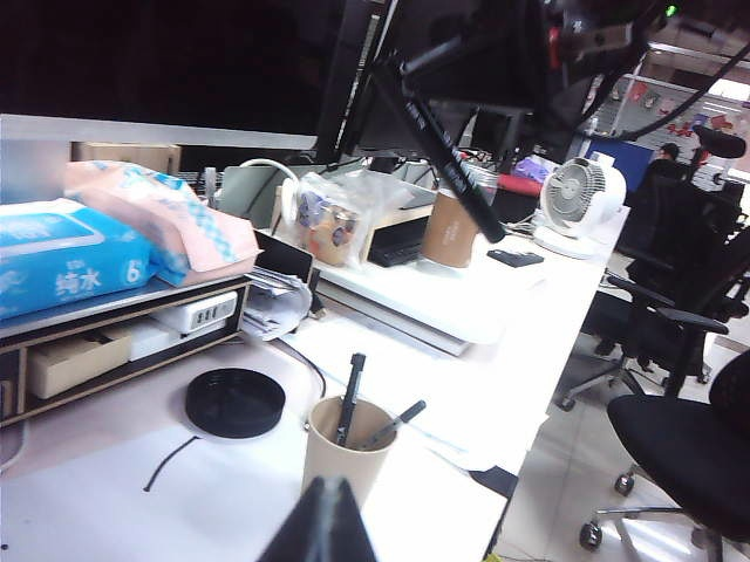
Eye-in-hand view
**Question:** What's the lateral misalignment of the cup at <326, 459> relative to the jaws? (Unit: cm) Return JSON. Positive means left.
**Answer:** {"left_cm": 3.7}

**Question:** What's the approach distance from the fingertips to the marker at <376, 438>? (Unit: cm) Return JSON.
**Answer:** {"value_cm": 26.2}

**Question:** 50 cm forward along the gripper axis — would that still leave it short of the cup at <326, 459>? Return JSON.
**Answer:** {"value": false}

